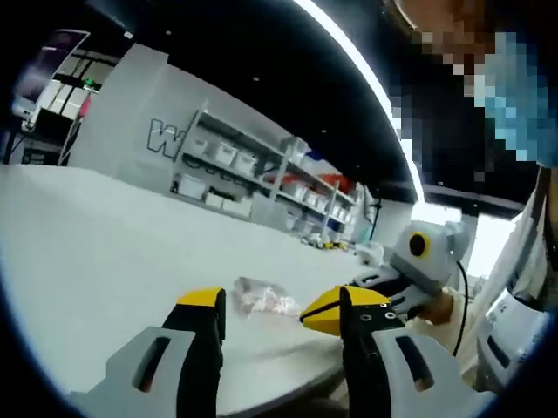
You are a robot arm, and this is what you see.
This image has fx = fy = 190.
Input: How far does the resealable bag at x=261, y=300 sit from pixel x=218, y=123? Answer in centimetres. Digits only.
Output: 259
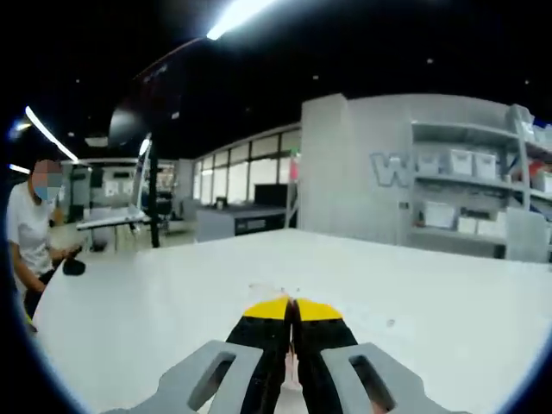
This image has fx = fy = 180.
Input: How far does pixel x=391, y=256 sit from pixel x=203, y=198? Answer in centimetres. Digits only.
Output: 536
